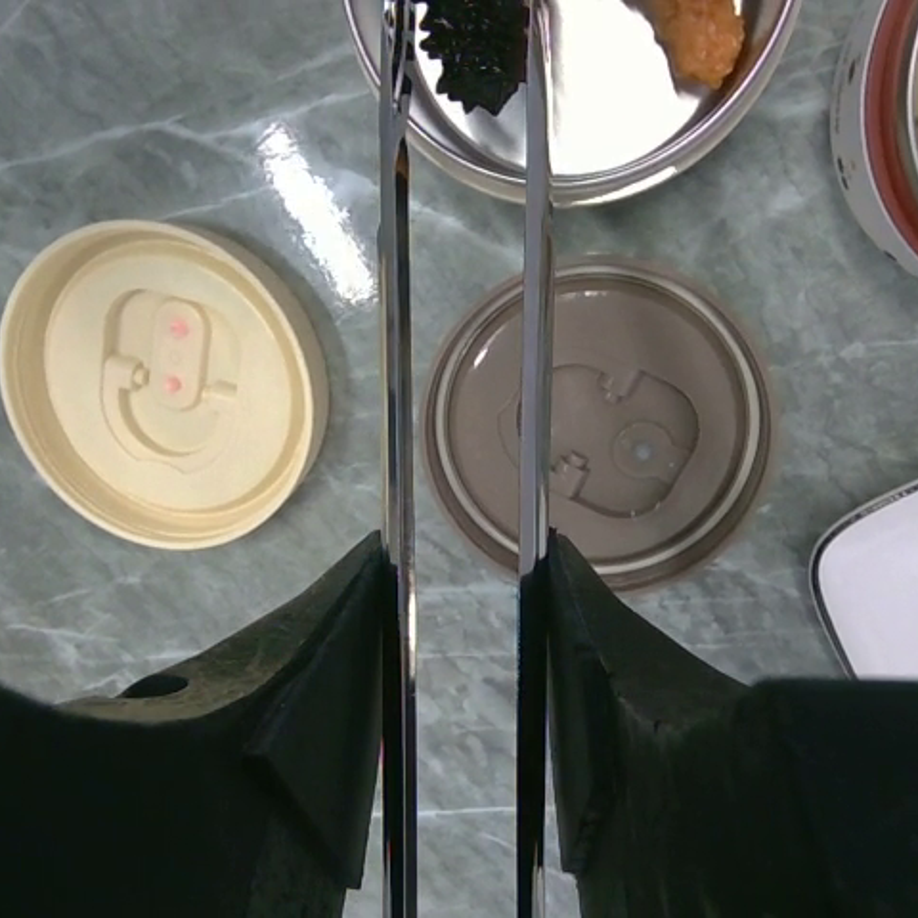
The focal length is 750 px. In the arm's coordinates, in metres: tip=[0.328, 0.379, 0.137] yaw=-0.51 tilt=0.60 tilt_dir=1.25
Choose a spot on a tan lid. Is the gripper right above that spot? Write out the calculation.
Tan lid: at (163, 373)
Going straight down, the gripper lands at: (525, 415)
Offset right in the picture ≈ -0.132 m
Offset up in the picture ≈ 0.012 m
Picture right, in the arm's axes = (cos(yaw), sin(yaw)) = (cos(-0.51), sin(-0.51)) = (0.873, -0.488)
Picture up, in the arm's axes = (-sin(yaw), cos(yaw)) = (0.488, 0.873)
Move = offset right × picture right + offset up × picture up = -0.132 × (0.873, -0.488) + 0.012 × (0.488, 0.873) = (-0.109, 0.075) m
Goal = tip + move = (0.328, 0.379) + (-0.109, 0.075) = (0.219, 0.454) m
Distance to move = √((-0.109)² + 0.075²) = 0.132 m
Lined up (within 0.02 m)? 0.132 ≥ 0.02, so no
